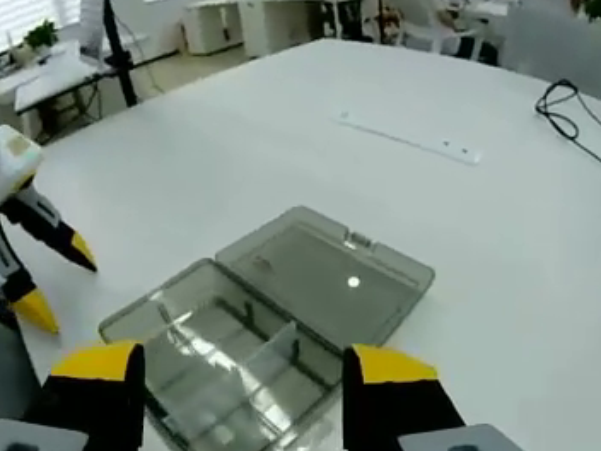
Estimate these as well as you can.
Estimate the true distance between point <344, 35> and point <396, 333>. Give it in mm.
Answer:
Estimated: 4206mm.
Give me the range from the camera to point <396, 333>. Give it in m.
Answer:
The depth is 0.289m.
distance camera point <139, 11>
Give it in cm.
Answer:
Somewhere near 401.6cm.
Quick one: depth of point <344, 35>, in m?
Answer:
It's roughly 3.788m from the lens.
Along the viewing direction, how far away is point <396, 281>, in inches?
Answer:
The depth is 11.9in.
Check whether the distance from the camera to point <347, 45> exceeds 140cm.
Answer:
Nope
